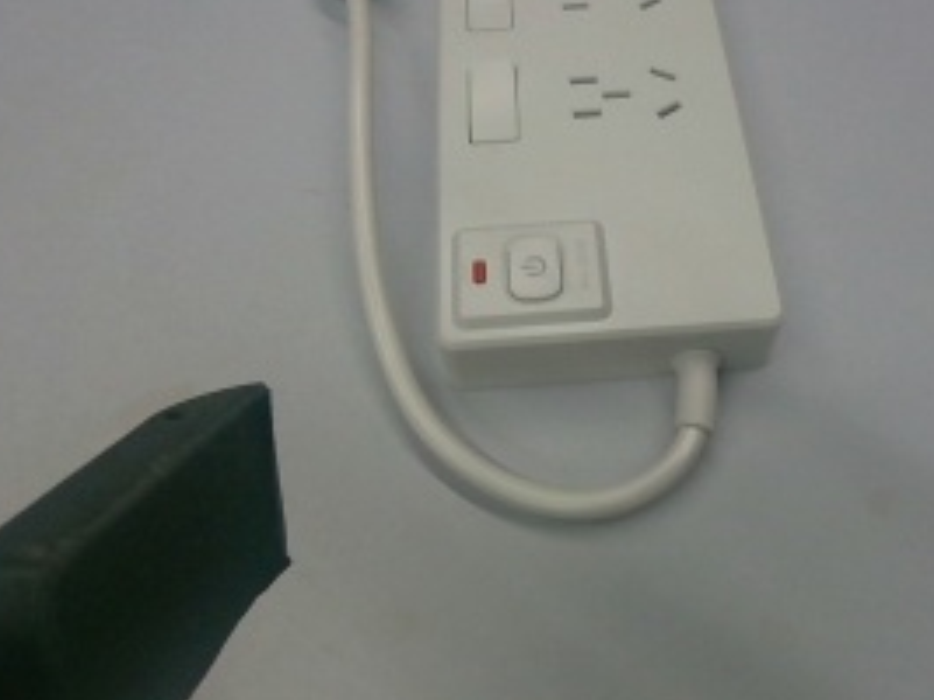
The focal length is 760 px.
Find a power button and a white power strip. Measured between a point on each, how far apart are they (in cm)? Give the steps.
Power button: at (533, 250), depth ~ 19.2 cm
White power strip: at (599, 218), depth ~ 19.8 cm
Difference across the image ~ 1.9 cm
Depth difference = 19.8 - 19.2 = 0.6 cm
Distance = sqrt(difference across the image**2 + depth difference**2) = sqrt(1.9**2 + 0.6**2) = 2.0 cm
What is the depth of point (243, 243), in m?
0.227
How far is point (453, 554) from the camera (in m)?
0.185
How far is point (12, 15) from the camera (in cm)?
27.4
